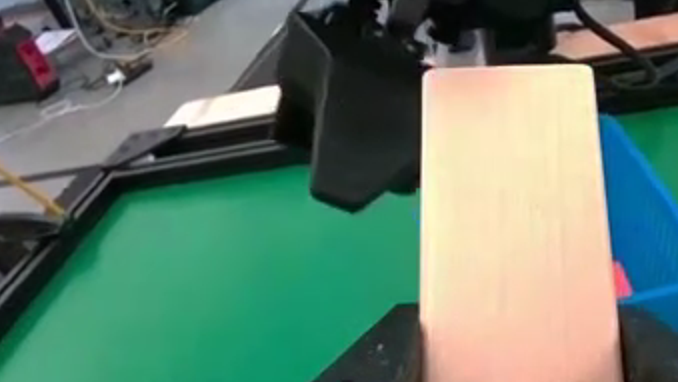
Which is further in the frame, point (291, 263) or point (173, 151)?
point (173, 151)

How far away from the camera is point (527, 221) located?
10.6cm

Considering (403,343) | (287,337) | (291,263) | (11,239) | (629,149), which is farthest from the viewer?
(11,239)

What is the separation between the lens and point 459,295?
0.102 m

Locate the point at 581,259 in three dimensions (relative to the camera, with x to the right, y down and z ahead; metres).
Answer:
(0.039, 0.011, 0.100)

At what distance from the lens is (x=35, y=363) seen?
0.444m

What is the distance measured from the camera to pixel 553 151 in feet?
0.360

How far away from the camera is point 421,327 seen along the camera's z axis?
0.095 m

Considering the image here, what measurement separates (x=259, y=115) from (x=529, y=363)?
53.5cm

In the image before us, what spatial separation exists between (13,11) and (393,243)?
4815 mm

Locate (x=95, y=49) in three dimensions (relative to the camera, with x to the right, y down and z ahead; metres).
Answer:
(-1.460, -0.861, 4.347)

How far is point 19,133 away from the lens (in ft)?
11.994

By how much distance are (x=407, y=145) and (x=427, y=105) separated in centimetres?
5.4

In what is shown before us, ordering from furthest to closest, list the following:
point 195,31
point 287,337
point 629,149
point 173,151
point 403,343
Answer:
point 195,31, point 173,151, point 287,337, point 629,149, point 403,343

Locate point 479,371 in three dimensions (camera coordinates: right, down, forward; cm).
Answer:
(2.2, 2.8, 9.8)

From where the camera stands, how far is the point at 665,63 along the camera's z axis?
48.0cm

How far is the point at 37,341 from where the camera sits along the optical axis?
1.526 ft

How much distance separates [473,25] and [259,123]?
0.404 metres

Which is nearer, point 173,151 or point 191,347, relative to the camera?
point 191,347

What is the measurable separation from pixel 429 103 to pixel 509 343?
45 millimetres

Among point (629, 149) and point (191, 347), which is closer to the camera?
point (629, 149)

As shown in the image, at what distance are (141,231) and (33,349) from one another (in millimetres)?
120

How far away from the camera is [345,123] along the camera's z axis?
17.1 centimetres
